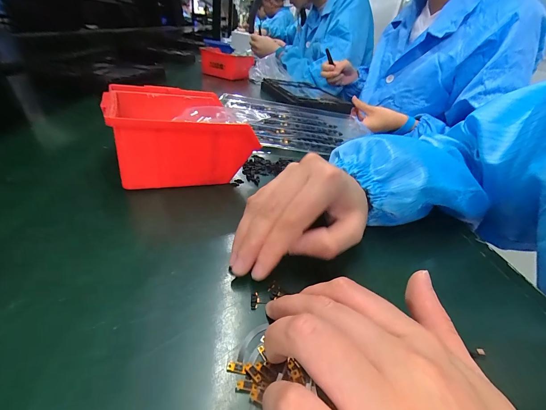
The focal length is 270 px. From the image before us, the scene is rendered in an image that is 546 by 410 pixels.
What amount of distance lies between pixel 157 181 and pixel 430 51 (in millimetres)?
648

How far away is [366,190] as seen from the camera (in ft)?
0.720

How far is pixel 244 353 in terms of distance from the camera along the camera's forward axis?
0.451 feet

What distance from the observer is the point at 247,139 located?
0.252 meters

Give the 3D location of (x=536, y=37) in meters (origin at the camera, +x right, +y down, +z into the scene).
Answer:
(0.470, -0.298, 0.476)

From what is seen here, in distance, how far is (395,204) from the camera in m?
0.220

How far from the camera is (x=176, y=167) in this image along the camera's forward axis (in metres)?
0.244

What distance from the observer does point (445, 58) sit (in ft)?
1.815

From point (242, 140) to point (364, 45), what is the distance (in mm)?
882

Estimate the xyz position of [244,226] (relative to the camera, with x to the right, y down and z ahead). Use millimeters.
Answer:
(-20, 15, 184)

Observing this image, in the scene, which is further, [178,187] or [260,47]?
[260,47]

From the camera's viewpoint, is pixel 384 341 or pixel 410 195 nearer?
pixel 384 341

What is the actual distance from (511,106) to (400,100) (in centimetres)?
40.0

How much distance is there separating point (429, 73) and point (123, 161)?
2.079 ft

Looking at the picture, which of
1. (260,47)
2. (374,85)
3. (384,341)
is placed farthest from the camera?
(260,47)

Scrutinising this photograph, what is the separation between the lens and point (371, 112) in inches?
24.74

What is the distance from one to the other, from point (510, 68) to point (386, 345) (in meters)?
0.638

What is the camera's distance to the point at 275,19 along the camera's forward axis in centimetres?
216.6

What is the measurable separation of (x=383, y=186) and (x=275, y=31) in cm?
198.9

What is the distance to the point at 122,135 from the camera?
0.210 metres

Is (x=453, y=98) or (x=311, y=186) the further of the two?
(x=453, y=98)

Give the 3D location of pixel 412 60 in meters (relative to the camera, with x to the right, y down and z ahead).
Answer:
(0.329, -0.340, 0.628)

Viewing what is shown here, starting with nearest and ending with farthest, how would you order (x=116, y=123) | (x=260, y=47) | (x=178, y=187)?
(x=116, y=123) < (x=178, y=187) < (x=260, y=47)
